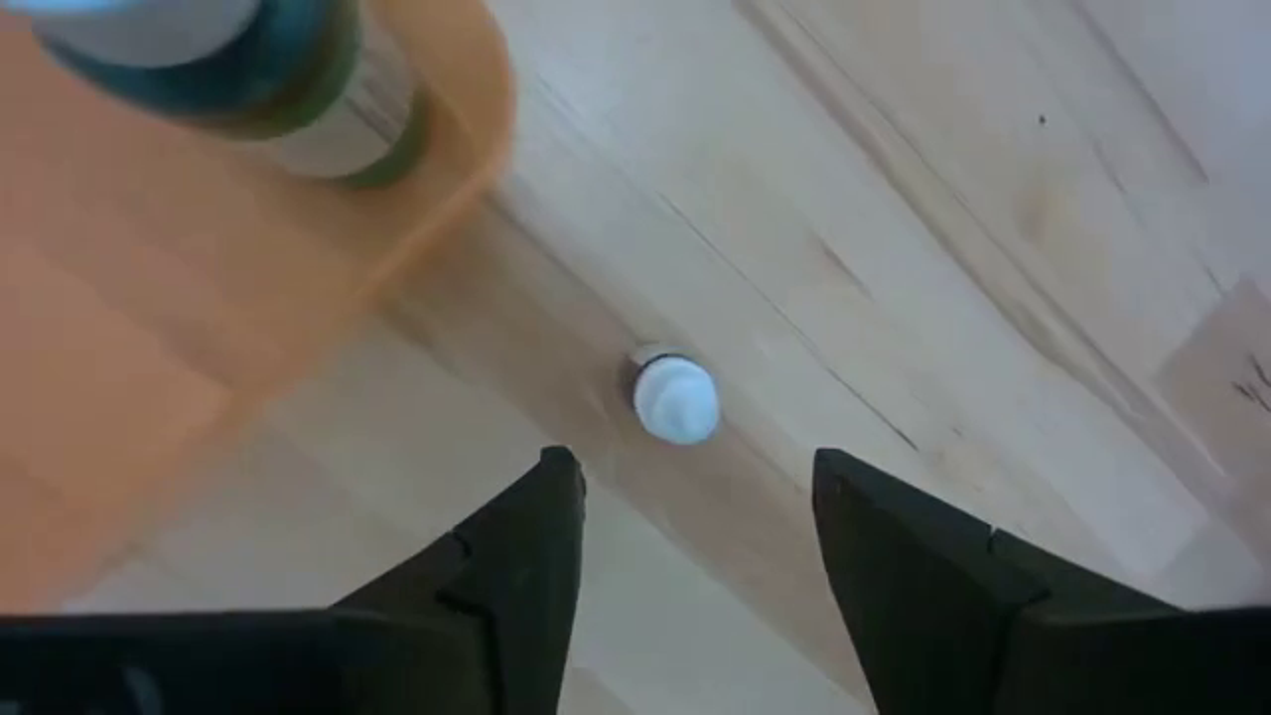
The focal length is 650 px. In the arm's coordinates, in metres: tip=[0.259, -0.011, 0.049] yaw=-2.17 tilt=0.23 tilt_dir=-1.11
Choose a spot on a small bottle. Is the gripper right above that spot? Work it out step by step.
Small bottle: at (281, 72)
Going straight down, the gripper lands at: (673, 430)
Error right in the picture ≈ -0.058 m
Error up in the picture ≈ 0.060 m
Picture right, in the arm's axes = (cos(yaw), sin(yaw)) = (cos(-2.17), sin(-2.17)) = (-0.564, -0.826)
Picture up, in the arm's axes = (-sin(yaw), cos(yaw)) = (0.826, -0.564)
Move = error right × picture right + error up × picture up = -0.058 × (-0.564, -0.826) + 0.060 × (0.826, -0.564) = (0.082, 0.014) m
New position = tip + move = (0.259, -0.011) + (0.082, 0.014) = (0.341, 0.003) m
Length of the move = √(0.082² + 0.014²) = 0.083 m
Lined up (within 0.02 m)? 0.083 ≥ 0.02, so no
